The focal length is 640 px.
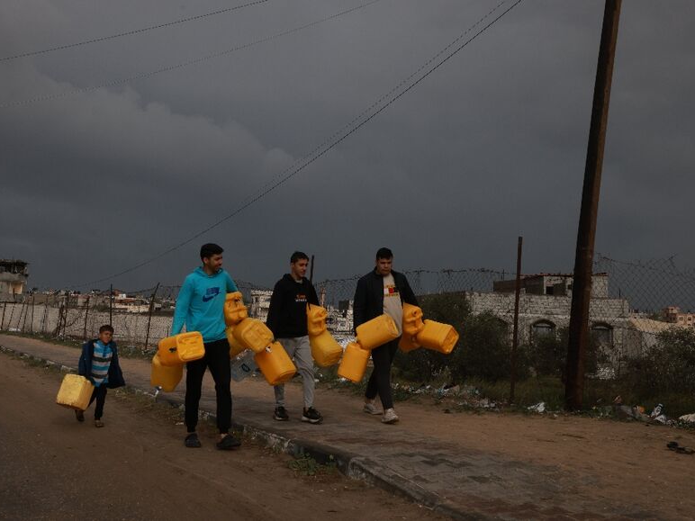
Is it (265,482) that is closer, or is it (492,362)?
(265,482)

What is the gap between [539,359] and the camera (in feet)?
52.5

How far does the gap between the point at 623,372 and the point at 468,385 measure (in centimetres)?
289

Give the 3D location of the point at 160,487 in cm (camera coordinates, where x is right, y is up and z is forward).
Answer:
(-137, -166, 466)

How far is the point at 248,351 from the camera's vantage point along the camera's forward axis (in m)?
7.46

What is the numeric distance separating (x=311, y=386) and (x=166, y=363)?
1.78 m

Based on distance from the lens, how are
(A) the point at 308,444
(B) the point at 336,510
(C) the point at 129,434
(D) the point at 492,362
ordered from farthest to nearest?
(D) the point at 492,362 → (C) the point at 129,434 → (A) the point at 308,444 → (B) the point at 336,510

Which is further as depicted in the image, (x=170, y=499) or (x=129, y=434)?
(x=129, y=434)

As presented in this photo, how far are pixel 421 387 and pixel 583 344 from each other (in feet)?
11.0

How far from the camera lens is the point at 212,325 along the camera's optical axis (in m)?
6.18

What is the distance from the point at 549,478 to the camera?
15.8ft

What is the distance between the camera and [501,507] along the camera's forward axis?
13.3ft

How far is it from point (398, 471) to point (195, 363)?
2.41 m

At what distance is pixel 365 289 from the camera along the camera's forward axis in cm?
738

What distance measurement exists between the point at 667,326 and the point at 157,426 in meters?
31.5

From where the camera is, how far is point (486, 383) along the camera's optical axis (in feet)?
38.5

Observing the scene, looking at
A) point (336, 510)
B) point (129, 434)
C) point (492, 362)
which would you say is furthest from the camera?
point (492, 362)

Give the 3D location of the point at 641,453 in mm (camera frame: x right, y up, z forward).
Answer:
(2704, -1782, 5910)

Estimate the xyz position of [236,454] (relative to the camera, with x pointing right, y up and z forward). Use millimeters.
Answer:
(-1036, -1812, 5937)

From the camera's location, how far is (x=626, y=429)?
23.8 feet

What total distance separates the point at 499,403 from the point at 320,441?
407cm

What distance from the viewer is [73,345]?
2513 cm

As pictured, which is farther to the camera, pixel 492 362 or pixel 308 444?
pixel 492 362
